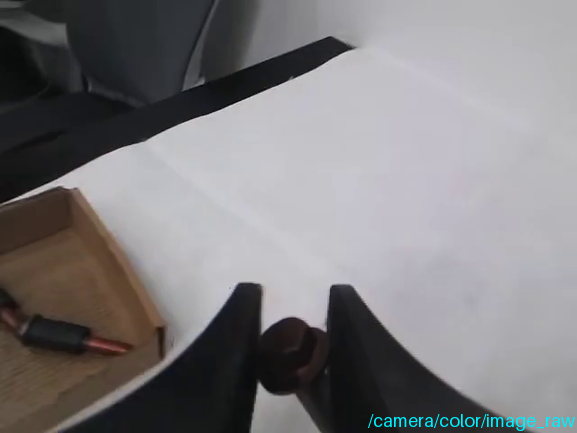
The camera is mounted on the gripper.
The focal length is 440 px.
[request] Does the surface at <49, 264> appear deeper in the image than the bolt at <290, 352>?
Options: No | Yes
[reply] Yes
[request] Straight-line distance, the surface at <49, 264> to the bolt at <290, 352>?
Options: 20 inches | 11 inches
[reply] 11 inches
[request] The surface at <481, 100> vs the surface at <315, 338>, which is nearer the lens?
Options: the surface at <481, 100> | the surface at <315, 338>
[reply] the surface at <315, 338>
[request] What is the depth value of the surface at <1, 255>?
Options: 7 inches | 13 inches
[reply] 13 inches
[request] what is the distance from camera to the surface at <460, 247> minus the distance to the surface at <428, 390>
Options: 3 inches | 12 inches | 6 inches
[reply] 12 inches
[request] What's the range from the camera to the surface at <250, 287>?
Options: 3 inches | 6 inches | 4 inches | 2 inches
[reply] 4 inches
